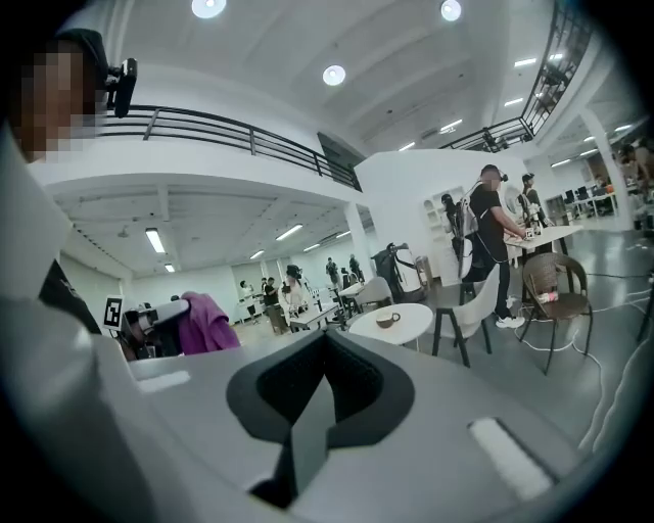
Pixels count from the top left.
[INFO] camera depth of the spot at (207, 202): 2.1 meters
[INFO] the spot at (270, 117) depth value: 2.6 meters
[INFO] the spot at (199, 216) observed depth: 2.4 meters
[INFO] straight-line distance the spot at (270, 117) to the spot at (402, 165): 3.3 meters
